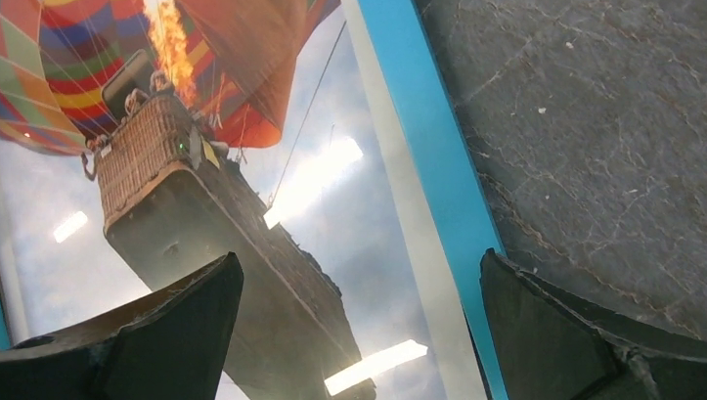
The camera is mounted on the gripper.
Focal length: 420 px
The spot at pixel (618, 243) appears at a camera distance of 15.4cm.
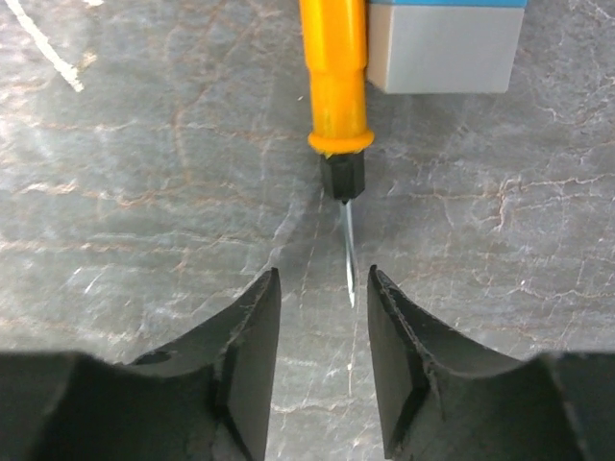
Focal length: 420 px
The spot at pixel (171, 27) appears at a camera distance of 11.5cm.
